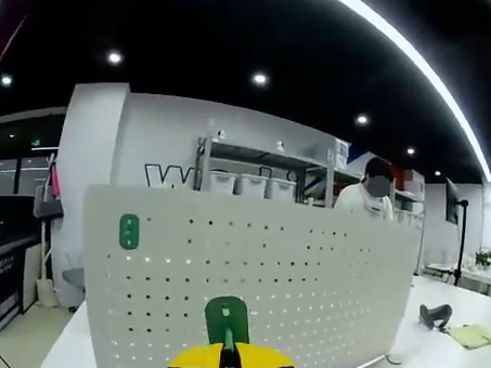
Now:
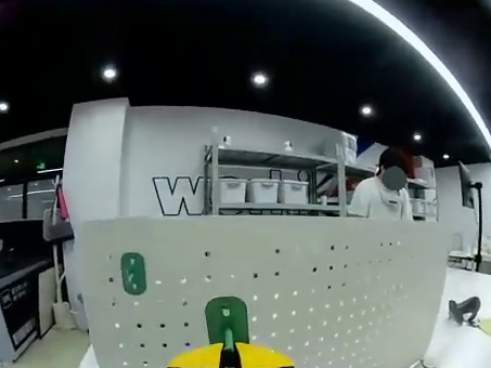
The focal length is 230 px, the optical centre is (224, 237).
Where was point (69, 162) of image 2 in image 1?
[66, 142]
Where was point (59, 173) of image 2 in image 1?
[53, 152]
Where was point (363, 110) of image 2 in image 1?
[359, 120]
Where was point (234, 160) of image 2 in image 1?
[226, 155]
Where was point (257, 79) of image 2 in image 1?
[257, 78]
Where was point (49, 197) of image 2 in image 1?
[41, 175]
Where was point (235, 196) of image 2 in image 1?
[224, 189]
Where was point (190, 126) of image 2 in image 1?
[186, 117]
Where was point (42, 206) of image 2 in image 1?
[34, 183]
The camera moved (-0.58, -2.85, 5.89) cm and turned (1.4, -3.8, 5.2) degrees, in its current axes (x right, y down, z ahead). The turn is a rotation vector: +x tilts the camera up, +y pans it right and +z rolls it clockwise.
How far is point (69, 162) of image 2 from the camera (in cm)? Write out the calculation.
In image 1: (66, 142)
Lens distortion: too large to triangulate
Estimated depth ~ 201.1 cm
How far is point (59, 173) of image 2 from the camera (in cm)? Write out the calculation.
In image 1: (53, 152)
Lens distortion: too large to triangulate
Estimated depth ~ 257.8 cm
